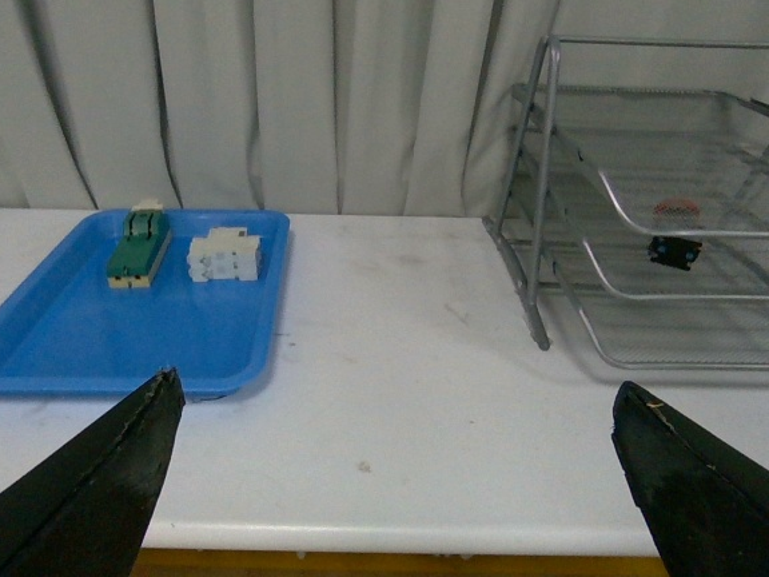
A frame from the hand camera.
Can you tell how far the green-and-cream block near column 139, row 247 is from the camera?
61.4 cm
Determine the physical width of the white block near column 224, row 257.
7.8 cm
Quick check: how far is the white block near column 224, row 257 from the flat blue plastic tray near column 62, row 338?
18.2 cm
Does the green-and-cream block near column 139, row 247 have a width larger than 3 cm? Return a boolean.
true
